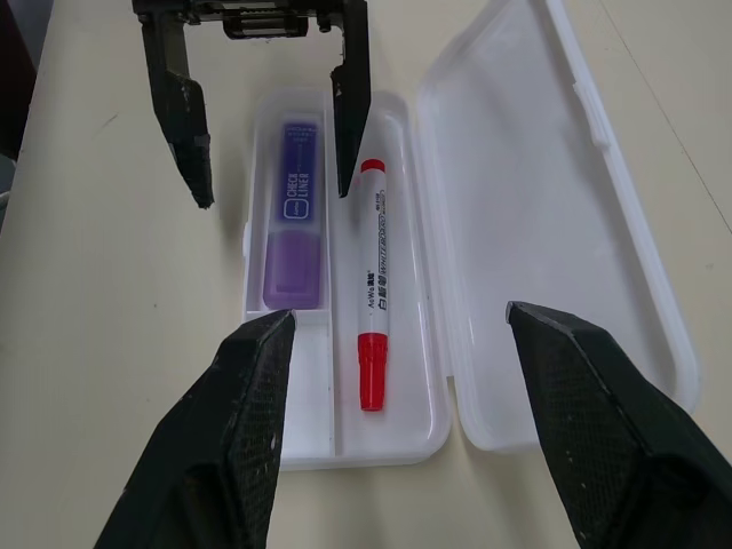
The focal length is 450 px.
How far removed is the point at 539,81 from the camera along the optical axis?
183mm

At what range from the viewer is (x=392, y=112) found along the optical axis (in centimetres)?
27.0

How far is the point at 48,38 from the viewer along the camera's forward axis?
270mm

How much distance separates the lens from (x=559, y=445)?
3.15 inches

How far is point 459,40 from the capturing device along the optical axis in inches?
9.46

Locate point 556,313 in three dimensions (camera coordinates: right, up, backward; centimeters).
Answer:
(4.1, -0.8, -9.3)

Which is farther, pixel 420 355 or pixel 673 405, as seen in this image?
pixel 420 355

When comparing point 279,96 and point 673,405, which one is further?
point 279,96

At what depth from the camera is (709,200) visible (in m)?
0.281

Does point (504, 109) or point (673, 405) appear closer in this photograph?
point (673, 405)

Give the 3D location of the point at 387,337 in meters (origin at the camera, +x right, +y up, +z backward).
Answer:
(0.012, -0.029, -0.206)

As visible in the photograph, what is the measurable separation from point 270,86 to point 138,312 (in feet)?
0.497

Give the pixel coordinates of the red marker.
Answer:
(373, 280)

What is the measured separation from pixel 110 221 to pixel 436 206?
17.0 cm

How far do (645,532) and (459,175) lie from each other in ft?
0.644

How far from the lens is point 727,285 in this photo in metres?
0.260

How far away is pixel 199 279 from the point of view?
222 mm

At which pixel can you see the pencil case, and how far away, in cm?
[548,217], 17.3 cm
